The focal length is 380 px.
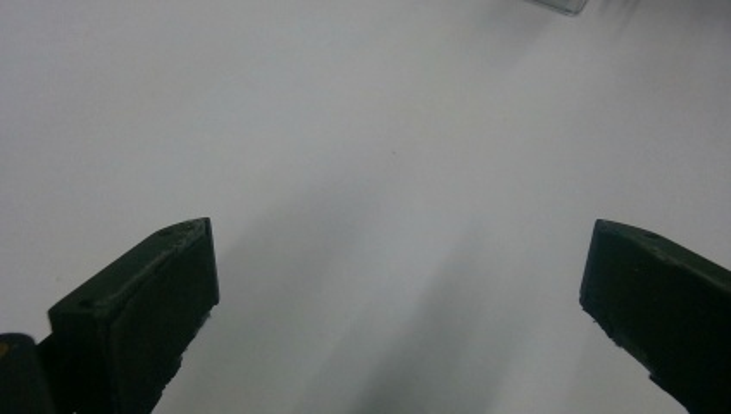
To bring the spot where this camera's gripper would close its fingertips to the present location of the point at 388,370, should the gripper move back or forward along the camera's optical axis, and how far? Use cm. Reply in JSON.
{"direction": "forward", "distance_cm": 3.6}

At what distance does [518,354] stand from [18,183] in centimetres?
25.3

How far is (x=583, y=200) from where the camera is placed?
197 millimetres

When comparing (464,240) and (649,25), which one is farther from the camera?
(649,25)

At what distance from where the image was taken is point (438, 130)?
0.220m

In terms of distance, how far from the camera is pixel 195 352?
149 mm

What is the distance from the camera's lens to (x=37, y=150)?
20.0 cm

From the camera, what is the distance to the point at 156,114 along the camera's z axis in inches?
8.57

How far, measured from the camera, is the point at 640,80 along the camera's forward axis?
0.253 meters

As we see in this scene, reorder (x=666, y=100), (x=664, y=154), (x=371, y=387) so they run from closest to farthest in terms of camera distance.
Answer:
1. (x=371, y=387)
2. (x=664, y=154)
3. (x=666, y=100)

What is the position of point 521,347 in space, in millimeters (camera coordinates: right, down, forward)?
(65, 59, 156)

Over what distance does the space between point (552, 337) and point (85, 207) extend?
0.741ft

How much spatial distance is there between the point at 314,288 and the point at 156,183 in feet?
0.333

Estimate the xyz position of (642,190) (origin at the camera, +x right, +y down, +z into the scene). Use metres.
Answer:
(0.151, -0.009, 0.203)

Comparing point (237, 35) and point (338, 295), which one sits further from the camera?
point (237, 35)

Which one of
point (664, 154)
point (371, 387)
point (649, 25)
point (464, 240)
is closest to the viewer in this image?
point (371, 387)

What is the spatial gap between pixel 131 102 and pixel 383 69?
0.512 feet

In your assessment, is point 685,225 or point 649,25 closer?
point 685,225

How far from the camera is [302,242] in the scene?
0.178m

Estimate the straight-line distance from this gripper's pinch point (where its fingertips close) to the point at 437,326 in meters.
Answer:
0.066

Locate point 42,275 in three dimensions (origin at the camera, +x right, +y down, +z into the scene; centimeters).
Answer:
(-14.3, 3.0, 16.4)

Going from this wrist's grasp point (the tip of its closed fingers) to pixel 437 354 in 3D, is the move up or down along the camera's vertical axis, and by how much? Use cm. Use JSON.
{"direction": "down", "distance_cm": 5.3}

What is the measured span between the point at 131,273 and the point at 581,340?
0.555 ft

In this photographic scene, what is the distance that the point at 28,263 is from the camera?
0.167m

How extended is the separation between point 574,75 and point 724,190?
4.30 inches

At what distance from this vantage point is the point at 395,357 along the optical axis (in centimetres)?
15.2

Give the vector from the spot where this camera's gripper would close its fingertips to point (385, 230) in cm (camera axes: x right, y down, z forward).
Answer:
(0.0, 0.4, 7.0)
